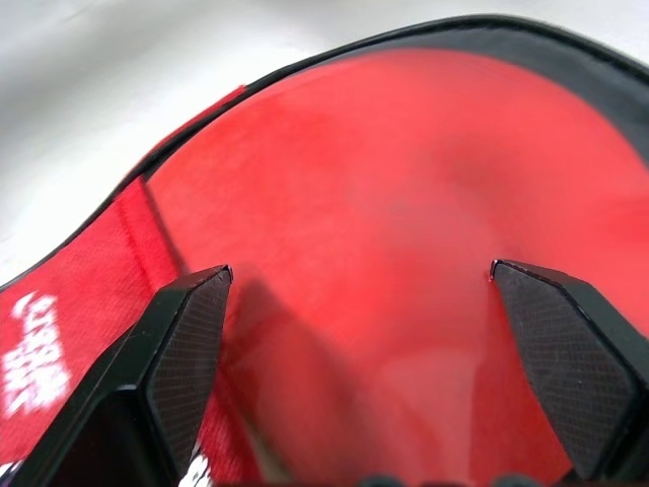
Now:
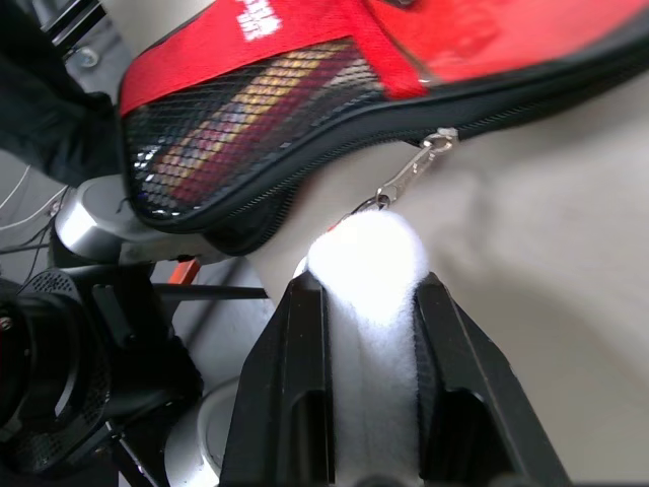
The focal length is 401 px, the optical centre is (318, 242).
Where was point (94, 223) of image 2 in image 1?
out of view
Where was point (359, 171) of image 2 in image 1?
out of view
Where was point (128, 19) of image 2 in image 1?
out of view
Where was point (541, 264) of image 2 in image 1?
out of view
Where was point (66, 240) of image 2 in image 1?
out of view
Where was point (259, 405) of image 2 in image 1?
on the gripper
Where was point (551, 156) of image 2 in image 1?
out of view
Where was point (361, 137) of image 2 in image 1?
out of view
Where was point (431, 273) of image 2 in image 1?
on the gripper
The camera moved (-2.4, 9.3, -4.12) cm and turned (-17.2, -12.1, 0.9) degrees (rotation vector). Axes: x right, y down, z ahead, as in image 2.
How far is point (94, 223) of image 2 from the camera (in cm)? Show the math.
In image 1: out of view, so can't triangulate
Depth ≈ 32.1 cm
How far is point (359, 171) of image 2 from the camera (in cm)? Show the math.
In image 1: out of view, so can't triangulate
Depth ≈ 17.3 cm
